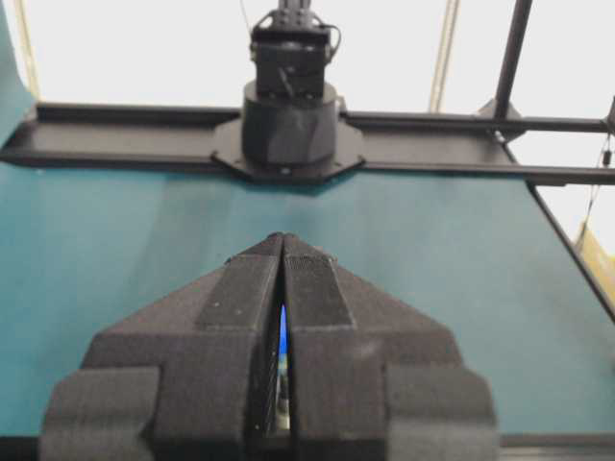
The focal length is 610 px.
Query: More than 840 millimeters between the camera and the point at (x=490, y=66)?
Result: yes
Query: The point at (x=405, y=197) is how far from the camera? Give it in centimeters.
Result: The depth is 77.1 centimeters.
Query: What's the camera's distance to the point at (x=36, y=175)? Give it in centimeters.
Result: I'd say 80.9 centimeters.
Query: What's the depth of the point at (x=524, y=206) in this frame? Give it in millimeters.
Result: Estimated at 759 millimeters.
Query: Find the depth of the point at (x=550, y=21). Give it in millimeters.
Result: The point at (x=550, y=21) sits about 1596 millimeters away.
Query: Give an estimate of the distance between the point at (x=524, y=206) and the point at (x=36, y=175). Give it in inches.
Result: approx 24.9 inches
